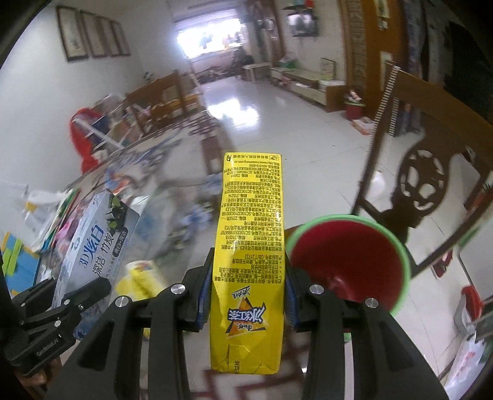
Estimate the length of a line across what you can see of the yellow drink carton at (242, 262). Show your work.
True size ≈ 3.6 cm
Edges: (212, 262), (285, 264)
Size in pixels = sqrt((285 - 212)^2 + (264 - 262)^2) = 73 px
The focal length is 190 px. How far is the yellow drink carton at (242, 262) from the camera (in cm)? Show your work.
Distance from the camera = focal length * true size / size in pixels = 190 * 3.6 / 73 = 9.4 cm
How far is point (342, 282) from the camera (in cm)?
41.2
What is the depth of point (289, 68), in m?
2.770
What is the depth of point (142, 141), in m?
0.669
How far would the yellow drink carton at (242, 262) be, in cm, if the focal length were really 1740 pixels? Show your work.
Distance from the camera = focal length * true size / size in pixels = 1740 * 3.6 / 73 = 85.8 cm
